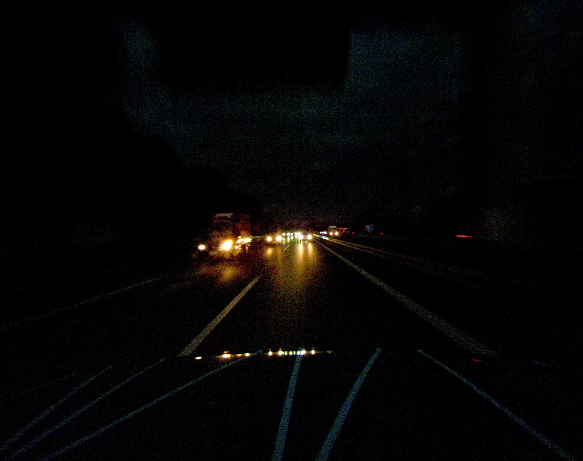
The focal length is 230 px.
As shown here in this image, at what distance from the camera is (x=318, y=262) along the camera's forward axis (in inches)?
472

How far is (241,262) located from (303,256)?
13.6 ft

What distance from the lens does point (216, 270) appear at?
1087 cm

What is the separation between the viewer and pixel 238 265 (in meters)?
12.0

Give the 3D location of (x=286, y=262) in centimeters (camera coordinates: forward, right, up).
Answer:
(1254, -26, -173)

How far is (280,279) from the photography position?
26.4 feet

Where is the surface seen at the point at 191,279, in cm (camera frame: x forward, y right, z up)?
(874, -373, -183)

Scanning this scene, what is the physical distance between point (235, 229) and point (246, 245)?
304cm

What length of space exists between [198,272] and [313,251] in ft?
31.9

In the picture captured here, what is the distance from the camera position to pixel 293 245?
83.7 ft

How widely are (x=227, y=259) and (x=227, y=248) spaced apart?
123 cm

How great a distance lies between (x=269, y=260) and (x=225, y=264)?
2486mm

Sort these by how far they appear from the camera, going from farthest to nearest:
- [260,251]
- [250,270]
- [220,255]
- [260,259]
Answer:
[260,251]
[260,259]
[220,255]
[250,270]

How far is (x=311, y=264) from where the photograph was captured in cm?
1152

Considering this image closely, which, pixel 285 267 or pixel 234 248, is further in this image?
pixel 234 248

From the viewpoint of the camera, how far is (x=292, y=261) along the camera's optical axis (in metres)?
12.6

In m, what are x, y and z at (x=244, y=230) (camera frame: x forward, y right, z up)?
(16.80, -3.38, 0.02)

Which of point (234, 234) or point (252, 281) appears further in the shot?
point (234, 234)

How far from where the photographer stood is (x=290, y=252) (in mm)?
17637

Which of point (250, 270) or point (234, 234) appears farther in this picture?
point (234, 234)

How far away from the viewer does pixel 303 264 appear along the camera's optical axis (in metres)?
11.4

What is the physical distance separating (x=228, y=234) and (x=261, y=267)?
525 cm

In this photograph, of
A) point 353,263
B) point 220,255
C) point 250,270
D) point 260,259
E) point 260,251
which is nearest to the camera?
point 250,270
